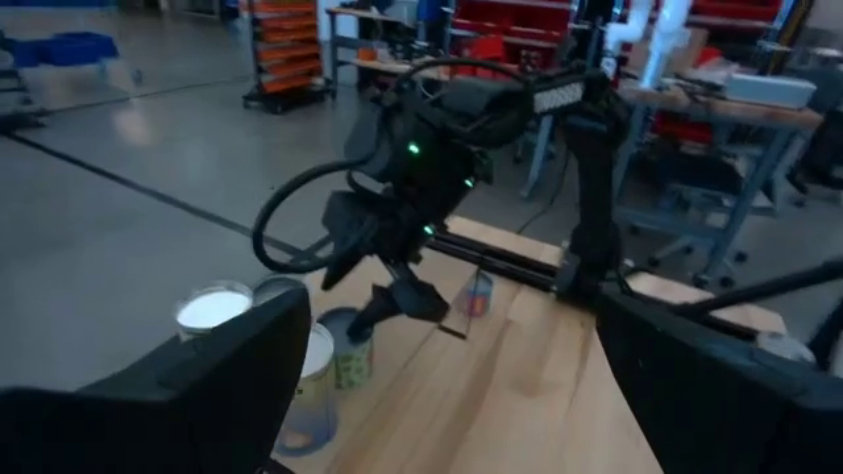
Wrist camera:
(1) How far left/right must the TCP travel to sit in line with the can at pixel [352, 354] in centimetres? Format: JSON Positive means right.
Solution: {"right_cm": -8.1}
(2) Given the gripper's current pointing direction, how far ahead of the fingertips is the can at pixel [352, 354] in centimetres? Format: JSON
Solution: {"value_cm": 25.7}
